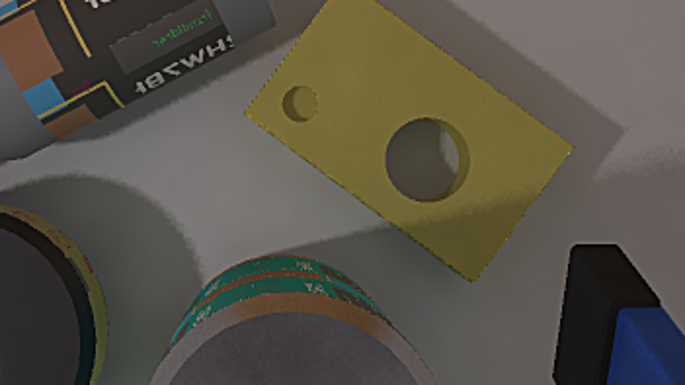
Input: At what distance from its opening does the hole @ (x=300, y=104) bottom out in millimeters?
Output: 3
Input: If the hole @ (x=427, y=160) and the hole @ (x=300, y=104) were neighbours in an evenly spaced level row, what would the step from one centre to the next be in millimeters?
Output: 45
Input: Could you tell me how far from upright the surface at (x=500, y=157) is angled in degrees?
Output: 90
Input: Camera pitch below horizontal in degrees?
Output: 85
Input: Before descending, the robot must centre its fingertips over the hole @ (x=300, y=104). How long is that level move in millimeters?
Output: 46
